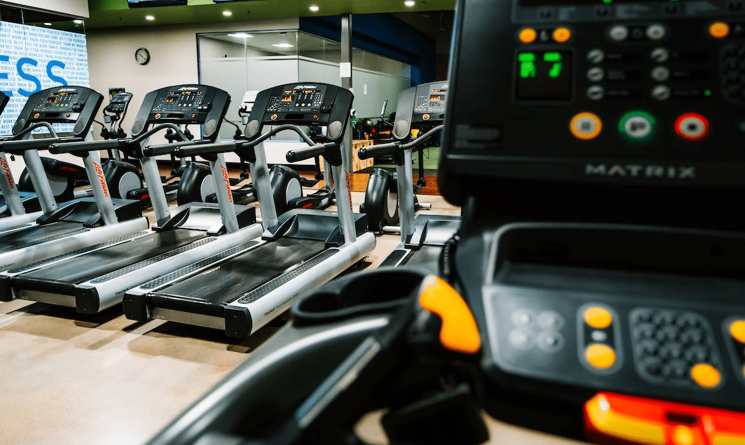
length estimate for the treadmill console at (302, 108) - 0.7m
